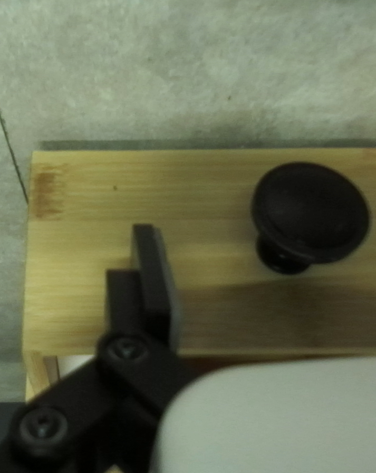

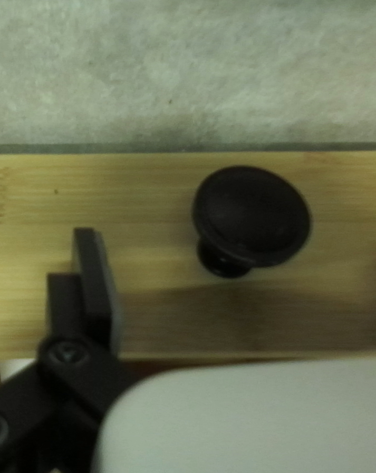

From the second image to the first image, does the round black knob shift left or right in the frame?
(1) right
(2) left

1

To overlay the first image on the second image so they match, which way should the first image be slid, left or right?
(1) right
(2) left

2

